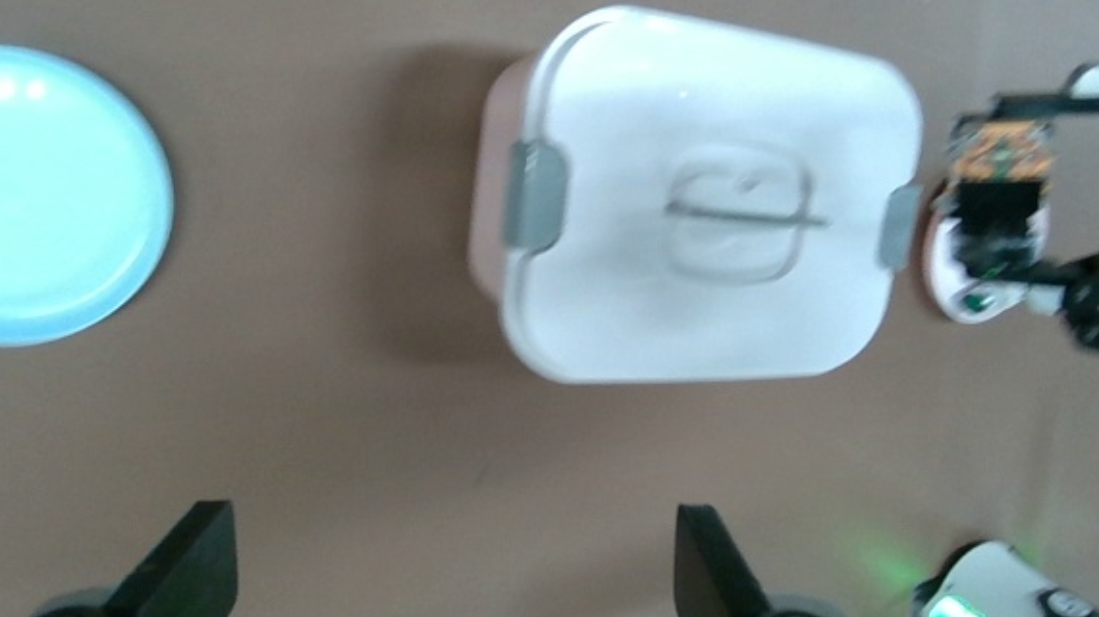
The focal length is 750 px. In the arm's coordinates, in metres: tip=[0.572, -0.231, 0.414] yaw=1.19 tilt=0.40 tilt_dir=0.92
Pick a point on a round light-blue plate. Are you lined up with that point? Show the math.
Round light-blue plate: pixel (26, 191)
Going straight down, the gripper lands at: (269, 250)
Error right in the picture ≈ -0.147 m
Error up in the picture ≈ 0.052 m
Picture right, in the arm's axes = (cos(yaw), sin(yaw)) = (cos(1.19), sin(1.19)) = (0.372, 0.928)
Picture up, in the arm's axes = (-sin(yaw), cos(yaw)) = (-0.928, 0.372)
Move = error right · picture right + error up · picture up = -0.147 · (0.372, 0.928) + 0.052 · (-0.928, 0.372) = (-0.103, -0.117) m
Goal = tip + move = (0.572, -0.231) + (-0.103, -0.117) = (0.469, -0.348) m
Length of the move = √((-0.103)² + (-0.117)²) = 0.156 m
Lined up (within 0.02 m)? 0.156 ≥ 0.02, so no
